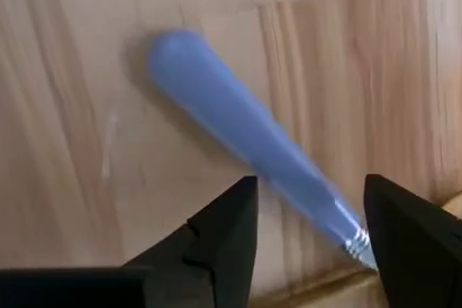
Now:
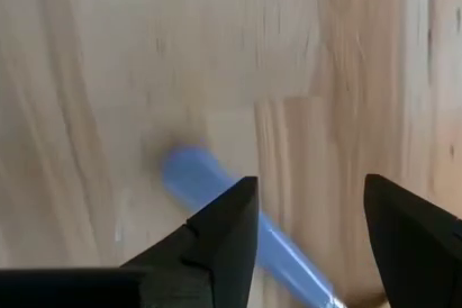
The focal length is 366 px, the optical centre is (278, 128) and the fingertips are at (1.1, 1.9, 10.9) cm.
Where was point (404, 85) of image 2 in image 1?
out of view
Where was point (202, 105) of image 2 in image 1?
[199, 3]
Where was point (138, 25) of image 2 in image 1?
out of view
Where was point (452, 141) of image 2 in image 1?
out of view
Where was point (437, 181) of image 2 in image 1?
out of view
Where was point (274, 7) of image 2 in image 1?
out of view
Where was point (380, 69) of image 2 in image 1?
out of view
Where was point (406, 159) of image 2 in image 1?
[434, 77]
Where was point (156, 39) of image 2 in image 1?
out of view
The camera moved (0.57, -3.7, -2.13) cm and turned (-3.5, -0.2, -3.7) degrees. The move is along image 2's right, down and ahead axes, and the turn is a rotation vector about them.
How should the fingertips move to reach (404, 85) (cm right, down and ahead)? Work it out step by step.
In image 1: out of view, so can't triangulate
Estimated depth ≈ 14.7 cm
Right of the camera = (x - centre x) × depth / focal length = (404 - 278) × 14.7 / 366 = 5.1 cm
Down from the camera = (y - centre y) × depth / focal length = (85 - 128) × 14.7 / 366 = -1.7 cm
From the fingertips = (right, down, depth) - fingertips = (5.1, -1.7, 14.7) - (1.1, 1.9, 10.9) = (4.0, -3.6, 3.8) cm
Between the fingers? no
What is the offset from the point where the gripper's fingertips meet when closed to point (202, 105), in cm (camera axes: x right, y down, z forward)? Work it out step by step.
In image 1: (199, 3)
Lens distortion: small
Corrected for the turn = (199, 3) rotated by (3.5, 0.2, 3.7) degrees = (208, -27)
Disparity in y = -27 - 105 = -132 px
Pixels from centre = -27 - 128 = -155 px
Depth = (focal length × move down - pixels from centre × move ahead) / disparity = (366 × (-3.7) - (-155) × (-2.13)) / (-132) = (-1354.2 - 330.15) / (-132) = -1684.35 / (-132) = 12.8 cm
Right of the camera = (x - centre x) × depth / focal length = (202 - 278) × 12.8 / 366 = -2.7 cm
Down from the camera = (y - centre y) × depth / focal length = (105 - 128) × 12.8 / 366 = -0.8 cm
From the fingertips = (right, down, depth) - fingertips = (-2.7, -0.8, 12.8) - (1.1, 1.9, 10.9) = (-3.8, -2.7, 1.9) cm
Between the fingers? no
